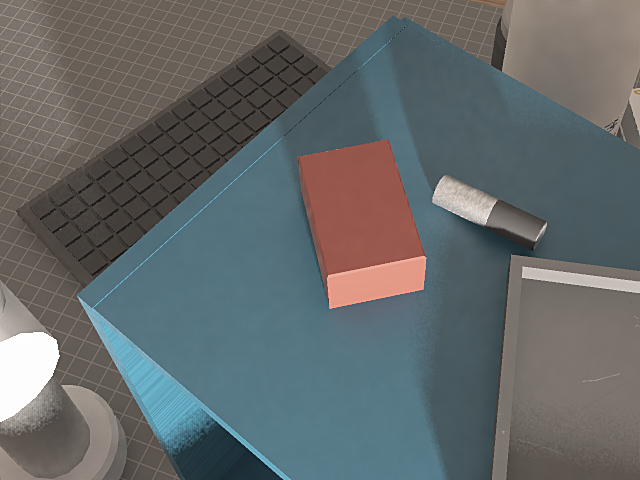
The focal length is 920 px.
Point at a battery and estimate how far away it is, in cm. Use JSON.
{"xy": [489, 212], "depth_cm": 39.9}
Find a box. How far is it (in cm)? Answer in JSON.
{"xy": [361, 224], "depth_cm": 38.2}
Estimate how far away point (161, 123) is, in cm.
81.6
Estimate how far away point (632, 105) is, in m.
0.776
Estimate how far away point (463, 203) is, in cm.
40.3
